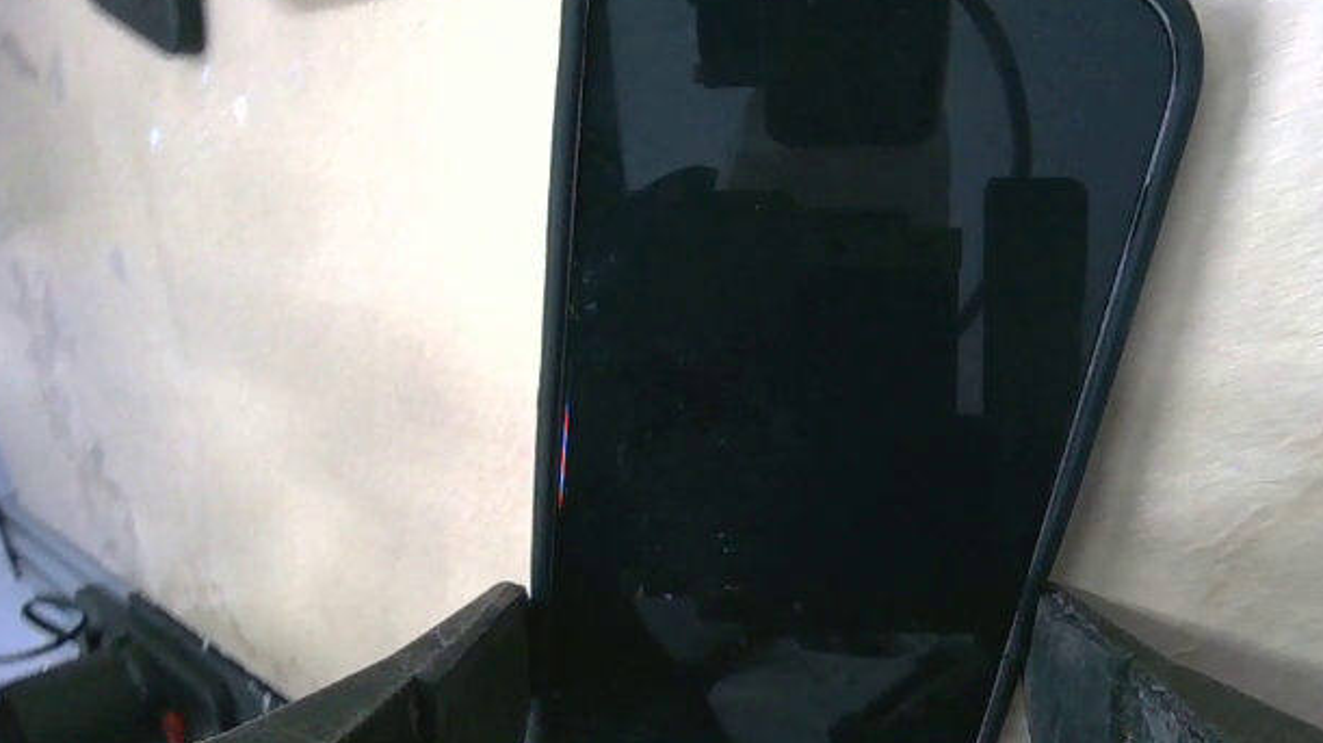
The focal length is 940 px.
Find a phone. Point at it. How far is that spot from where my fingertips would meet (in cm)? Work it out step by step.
Where the fingertips would meet: at (780, 599), depth ~ 15.0 cm
Phone: at (871, 141), depth ~ 11.6 cm
Ahead = object depth - fingertip depth = 11.6 - 15.0 = -3.4 cm
Right of the fingertips ~ 1.2 cm
Down from the fingertips ~ -6.0 cm
Distance = sqrt(ahead**2 + right**2 + down**2) = sqrt((-3.4)**2 + 1.2**2 + (-6.0)**2) = 7.0 cm
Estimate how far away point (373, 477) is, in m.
0.287
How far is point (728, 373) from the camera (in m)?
0.128
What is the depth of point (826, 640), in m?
0.141
